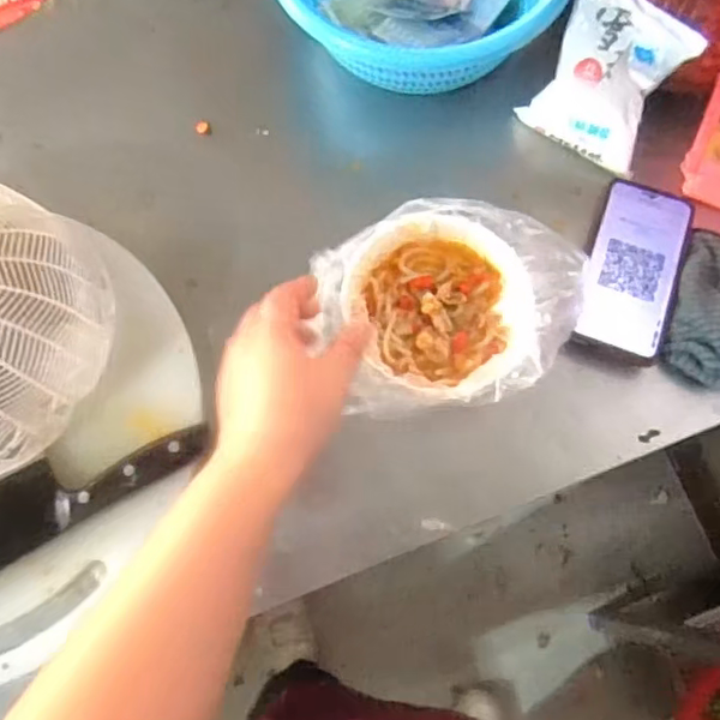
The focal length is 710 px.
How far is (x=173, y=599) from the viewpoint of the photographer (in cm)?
34.7

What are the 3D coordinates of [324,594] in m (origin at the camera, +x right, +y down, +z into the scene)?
(-0.063, 0.434, 1.308)

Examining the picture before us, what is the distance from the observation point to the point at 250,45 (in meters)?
0.689

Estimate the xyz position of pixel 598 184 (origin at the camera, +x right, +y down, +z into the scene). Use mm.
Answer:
(211, -155, 616)

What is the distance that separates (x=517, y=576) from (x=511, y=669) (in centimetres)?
16.2

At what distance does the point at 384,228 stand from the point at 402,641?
3.314 feet

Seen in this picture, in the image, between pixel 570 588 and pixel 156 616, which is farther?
pixel 570 588

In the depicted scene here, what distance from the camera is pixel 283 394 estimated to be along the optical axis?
0.390m

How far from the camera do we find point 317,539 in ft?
1.805

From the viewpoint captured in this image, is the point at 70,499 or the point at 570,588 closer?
the point at 70,499

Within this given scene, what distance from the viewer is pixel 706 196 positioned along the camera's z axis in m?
0.613

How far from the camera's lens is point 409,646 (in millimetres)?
1307

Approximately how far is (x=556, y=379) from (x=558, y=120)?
0.228m

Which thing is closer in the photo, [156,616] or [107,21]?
[156,616]

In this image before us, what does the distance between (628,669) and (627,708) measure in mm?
74

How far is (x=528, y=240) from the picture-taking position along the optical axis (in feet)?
1.709

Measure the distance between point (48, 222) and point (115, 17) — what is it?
0.893 feet

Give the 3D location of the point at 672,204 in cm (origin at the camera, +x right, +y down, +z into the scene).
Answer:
(27.7, -13.7, 61.4)

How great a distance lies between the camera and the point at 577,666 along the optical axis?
1255mm

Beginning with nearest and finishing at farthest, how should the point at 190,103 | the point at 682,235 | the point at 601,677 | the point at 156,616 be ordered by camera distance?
the point at 156,616 < the point at 682,235 < the point at 190,103 < the point at 601,677

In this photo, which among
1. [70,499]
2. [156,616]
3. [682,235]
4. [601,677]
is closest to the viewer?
[156,616]

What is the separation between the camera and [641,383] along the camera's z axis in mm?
575

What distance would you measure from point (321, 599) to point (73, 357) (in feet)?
2.937
